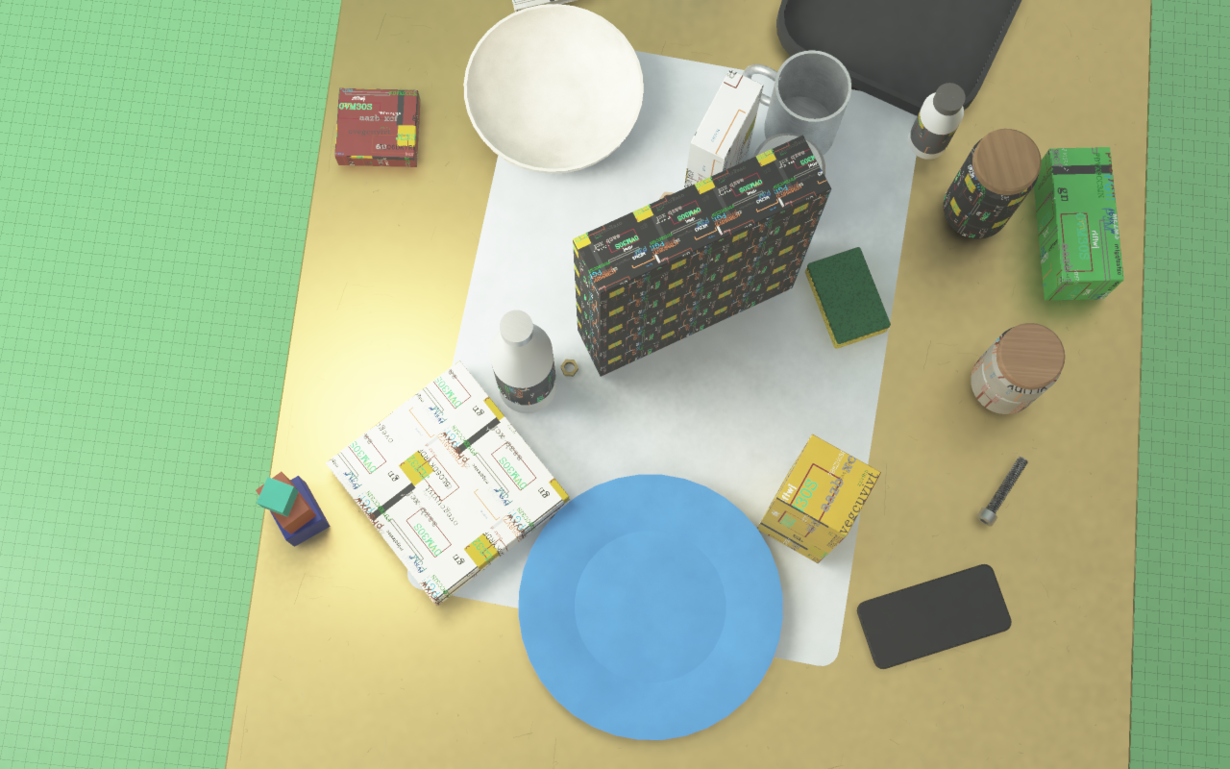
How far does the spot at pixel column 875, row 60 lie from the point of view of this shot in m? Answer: Around 1.78 m.
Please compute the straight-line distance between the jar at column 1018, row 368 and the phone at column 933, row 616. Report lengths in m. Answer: Around 0.26 m.
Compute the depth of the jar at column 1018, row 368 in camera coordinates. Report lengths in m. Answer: Around 1.58 m.
